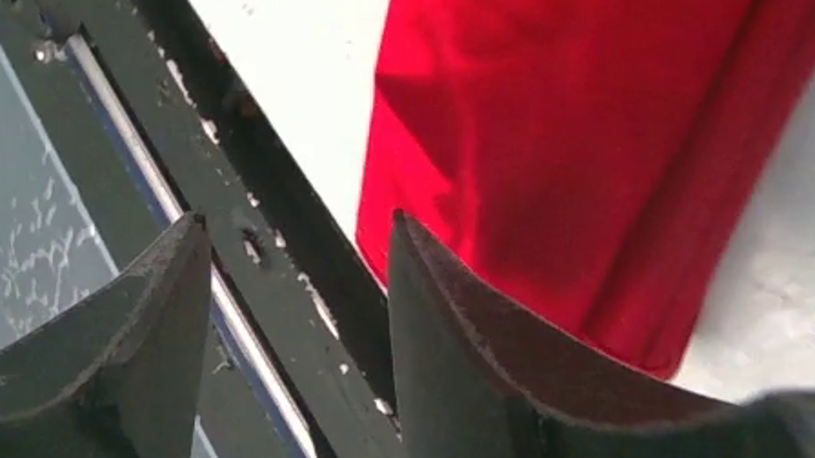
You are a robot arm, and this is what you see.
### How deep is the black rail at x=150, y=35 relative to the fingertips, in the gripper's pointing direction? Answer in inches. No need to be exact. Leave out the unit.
5

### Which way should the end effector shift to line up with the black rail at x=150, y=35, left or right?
left

